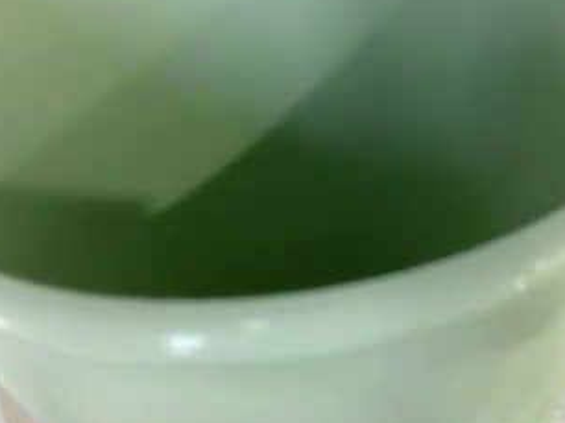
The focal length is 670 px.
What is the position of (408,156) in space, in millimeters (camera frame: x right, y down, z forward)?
(22, -10, 117)

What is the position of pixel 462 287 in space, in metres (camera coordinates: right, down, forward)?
(0.014, 0.006, 0.051)

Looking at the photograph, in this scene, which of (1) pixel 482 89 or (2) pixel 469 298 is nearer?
(2) pixel 469 298

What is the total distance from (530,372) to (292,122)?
70mm

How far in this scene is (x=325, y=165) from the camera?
12.3 cm

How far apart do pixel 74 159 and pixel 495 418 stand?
71mm

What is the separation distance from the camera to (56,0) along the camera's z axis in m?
0.090

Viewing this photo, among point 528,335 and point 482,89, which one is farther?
point 482,89

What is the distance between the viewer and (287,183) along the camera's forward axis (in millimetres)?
125

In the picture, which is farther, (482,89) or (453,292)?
(482,89)

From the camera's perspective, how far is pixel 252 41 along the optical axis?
0.357ft

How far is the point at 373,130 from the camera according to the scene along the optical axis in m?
0.117

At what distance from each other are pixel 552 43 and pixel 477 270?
5.1 cm

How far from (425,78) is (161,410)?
0.240 feet

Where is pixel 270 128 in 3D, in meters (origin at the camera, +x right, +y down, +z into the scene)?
(-0.002, -0.015, 0.119)

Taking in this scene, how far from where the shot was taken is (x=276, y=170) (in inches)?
4.86

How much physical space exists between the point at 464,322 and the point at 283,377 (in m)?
0.015

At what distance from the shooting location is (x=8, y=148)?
8.9 cm

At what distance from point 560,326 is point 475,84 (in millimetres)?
55

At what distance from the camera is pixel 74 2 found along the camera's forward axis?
9.3cm

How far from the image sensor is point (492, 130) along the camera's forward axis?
0.339ft
